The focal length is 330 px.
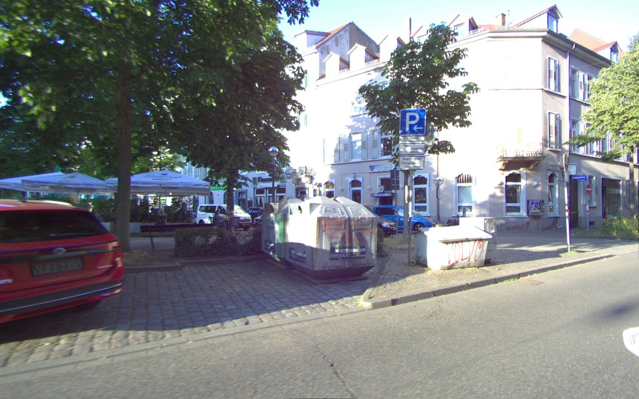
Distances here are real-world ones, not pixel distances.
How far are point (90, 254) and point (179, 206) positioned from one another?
37.9 feet

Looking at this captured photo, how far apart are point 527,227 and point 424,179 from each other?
7570 millimetres

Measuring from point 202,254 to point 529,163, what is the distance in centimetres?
2244

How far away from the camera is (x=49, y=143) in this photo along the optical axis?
8060 millimetres

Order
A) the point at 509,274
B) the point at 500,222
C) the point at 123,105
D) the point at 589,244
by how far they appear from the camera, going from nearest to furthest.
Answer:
the point at 509,274 → the point at 123,105 → the point at 589,244 → the point at 500,222

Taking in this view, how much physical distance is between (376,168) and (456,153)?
6489mm

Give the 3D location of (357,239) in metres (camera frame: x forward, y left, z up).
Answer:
(6.53, -0.71, -0.73)

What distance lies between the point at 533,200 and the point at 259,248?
820 inches

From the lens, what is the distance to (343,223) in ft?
20.9

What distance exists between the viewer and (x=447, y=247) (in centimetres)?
740

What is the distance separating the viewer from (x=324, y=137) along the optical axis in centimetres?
3142

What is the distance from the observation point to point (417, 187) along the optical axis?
28.3 m

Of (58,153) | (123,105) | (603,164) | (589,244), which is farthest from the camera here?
(603,164)

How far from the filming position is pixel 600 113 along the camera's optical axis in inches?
733

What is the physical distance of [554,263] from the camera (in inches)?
339

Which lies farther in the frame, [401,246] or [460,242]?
[401,246]

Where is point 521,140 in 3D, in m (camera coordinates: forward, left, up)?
(22.67, -13.82, 4.06)

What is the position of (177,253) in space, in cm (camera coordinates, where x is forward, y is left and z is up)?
(813, 358, -123)

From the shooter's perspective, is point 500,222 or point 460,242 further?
point 500,222

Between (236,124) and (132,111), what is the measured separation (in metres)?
4.82

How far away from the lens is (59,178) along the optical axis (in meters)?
13.7

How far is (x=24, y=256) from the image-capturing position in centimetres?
333

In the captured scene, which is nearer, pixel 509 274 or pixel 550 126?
pixel 509 274
